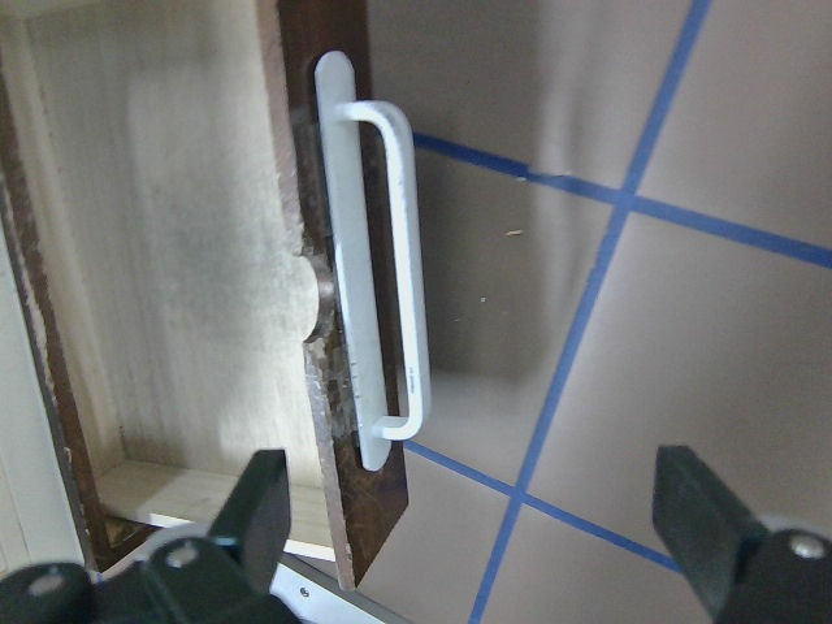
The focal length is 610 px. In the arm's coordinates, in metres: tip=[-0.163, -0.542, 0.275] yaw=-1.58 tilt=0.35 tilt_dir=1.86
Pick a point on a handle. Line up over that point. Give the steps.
Handle: pixel (339, 111)
Going straight down, the gripper lands at: (585, 254)
Offset right in the image ~ -0.091 m
Offset up in the image ~ 0.089 m
Image right, in the arm's axes = (cos(yaw), sin(yaw)) = (cos(-1.58), sin(-1.58)) = (-0.009, -1.000)
Image up, in the arm's axes = (-sin(yaw), cos(yaw)) = (1.000, -0.009)
Move = offset right * image right + offset up * image up = -0.091 * (-0.009, -1.000) + 0.089 * (1.000, -0.009) = (0.090, 0.090) m
New position = tip + move = (-0.163, -0.542) + (0.090, 0.090) = (-0.073, -0.452) m
Length of the move = sqrt(0.090**2 + 0.090**2) = 0.127 m
Lined up already (within 0.02 m)? 0.127 >= 0.02, so no
